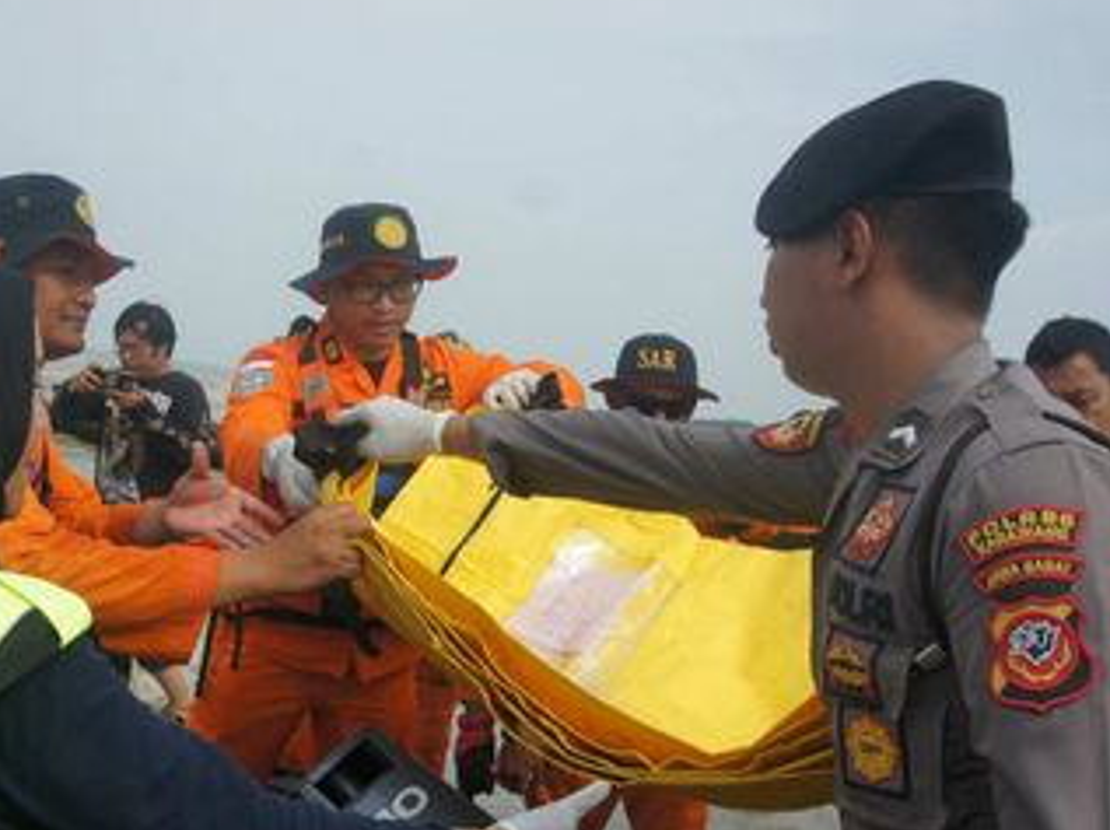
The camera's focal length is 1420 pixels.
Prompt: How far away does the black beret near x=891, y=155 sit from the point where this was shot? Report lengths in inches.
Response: 52.2 in.

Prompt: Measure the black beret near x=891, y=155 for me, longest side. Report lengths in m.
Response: 0.249 m.

